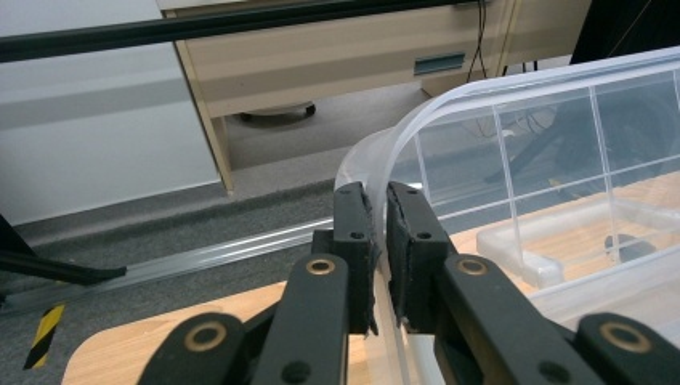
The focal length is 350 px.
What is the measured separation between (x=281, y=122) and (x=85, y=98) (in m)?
0.891

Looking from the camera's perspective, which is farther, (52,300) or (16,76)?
(52,300)

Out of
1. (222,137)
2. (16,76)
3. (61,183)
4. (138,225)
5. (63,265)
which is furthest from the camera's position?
(222,137)

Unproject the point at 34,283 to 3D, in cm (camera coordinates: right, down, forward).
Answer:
(-96.0, 28.9, 108.6)

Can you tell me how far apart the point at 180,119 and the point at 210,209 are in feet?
1.172

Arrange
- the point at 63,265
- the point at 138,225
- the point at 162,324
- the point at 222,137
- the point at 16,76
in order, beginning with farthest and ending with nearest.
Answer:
the point at 222,137
the point at 138,225
the point at 63,265
the point at 16,76
the point at 162,324

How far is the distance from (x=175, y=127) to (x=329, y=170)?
60.5cm

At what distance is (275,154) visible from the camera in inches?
61.53

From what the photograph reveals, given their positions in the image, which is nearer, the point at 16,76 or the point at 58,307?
the point at 16,76

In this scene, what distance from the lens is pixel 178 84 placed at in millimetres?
1066

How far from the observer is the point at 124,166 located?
1177mm

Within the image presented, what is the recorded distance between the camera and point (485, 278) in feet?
0.226

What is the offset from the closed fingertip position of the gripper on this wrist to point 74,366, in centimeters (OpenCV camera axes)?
(-23.7, 14.3, 18.2)

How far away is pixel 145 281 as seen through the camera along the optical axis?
1080 millimetres

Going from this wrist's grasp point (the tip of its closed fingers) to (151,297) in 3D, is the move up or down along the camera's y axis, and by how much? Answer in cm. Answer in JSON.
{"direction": "down", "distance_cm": 31.2}

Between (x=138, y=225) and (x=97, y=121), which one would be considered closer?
(x=97, y=121)

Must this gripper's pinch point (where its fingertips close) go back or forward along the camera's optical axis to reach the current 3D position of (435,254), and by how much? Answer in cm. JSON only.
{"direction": "back", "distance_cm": 3.3}

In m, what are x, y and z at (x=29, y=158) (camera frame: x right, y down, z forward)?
(-0.955, -0.103, 1.063)

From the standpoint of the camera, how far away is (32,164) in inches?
42.38

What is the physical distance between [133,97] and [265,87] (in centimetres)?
40.4

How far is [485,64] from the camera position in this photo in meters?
1.406

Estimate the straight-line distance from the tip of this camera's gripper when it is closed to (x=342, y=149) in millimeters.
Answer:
1468

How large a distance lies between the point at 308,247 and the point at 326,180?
348 mm

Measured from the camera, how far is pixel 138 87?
1036 mm

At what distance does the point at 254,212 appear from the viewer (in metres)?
1.298

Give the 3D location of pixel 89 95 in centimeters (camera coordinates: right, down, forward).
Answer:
(-73.0, -28.1, 100.6)

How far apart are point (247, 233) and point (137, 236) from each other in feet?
1.301
